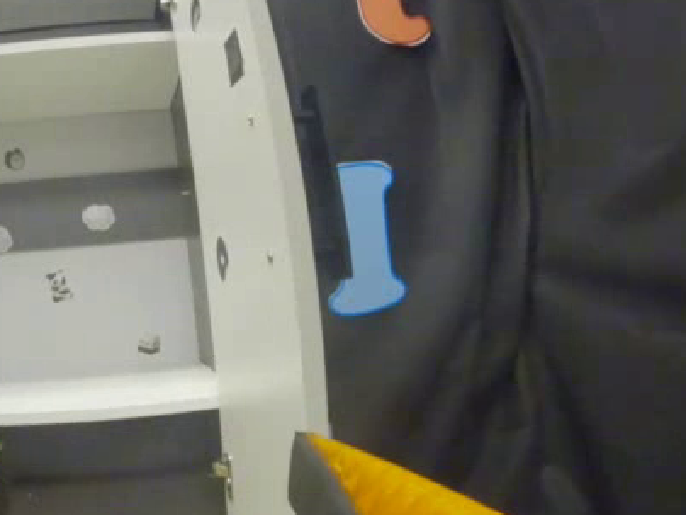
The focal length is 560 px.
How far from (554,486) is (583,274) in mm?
539

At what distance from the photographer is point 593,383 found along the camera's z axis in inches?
41.68

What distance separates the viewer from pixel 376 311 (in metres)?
1.068

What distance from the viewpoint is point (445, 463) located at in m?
1.139

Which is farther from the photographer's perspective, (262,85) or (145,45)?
(145,45)

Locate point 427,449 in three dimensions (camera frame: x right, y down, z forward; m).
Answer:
(0.211, 0.461, 1.119)

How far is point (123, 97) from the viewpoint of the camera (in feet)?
2.420

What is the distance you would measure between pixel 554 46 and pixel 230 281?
1.035m

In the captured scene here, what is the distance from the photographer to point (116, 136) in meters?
0.799

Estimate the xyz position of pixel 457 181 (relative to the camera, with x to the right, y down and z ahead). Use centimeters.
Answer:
(24.9, -17.3, 113.0)

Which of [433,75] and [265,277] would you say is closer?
[265,277]

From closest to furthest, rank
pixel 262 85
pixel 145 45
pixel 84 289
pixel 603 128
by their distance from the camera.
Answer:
pixel 262 85
pixel 145 45
pixel 84 289
pixel 603 128

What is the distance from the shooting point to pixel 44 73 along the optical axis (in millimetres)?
575

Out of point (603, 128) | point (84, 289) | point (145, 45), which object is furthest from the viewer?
point (603, 128)

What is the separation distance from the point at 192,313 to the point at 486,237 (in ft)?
2.116

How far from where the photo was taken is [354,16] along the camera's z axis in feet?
3.560

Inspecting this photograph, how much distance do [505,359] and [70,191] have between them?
0.972 metres

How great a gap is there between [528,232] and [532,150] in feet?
0.669

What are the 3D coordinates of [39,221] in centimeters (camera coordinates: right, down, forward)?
(-46.7, -6.1, 74.8)

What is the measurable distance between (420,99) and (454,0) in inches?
12.79

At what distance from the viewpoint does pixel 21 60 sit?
51.9 centimetres

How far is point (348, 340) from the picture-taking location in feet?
3.441

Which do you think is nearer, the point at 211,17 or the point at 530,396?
the point at 211,17
